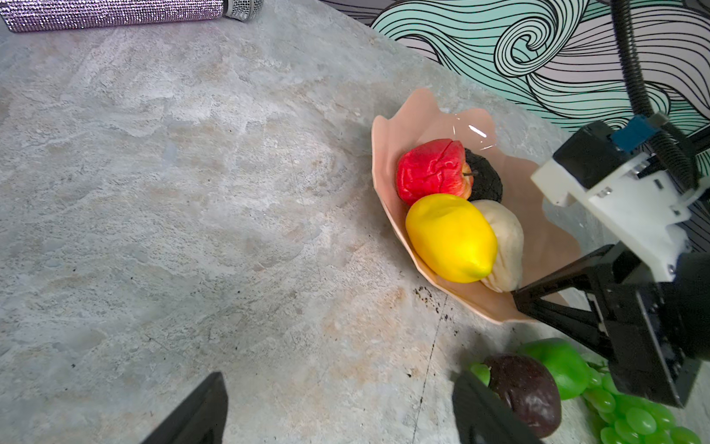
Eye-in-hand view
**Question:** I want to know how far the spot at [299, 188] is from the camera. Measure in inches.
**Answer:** 11.2 in

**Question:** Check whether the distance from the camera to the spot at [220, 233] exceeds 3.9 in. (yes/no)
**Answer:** Yes

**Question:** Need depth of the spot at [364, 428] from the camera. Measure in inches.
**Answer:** 8.6 in

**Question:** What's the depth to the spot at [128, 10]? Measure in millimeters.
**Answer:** 261 mm

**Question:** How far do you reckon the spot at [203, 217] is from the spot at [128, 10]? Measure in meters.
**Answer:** 0.205 m

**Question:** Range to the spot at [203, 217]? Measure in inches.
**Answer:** 9.1 in

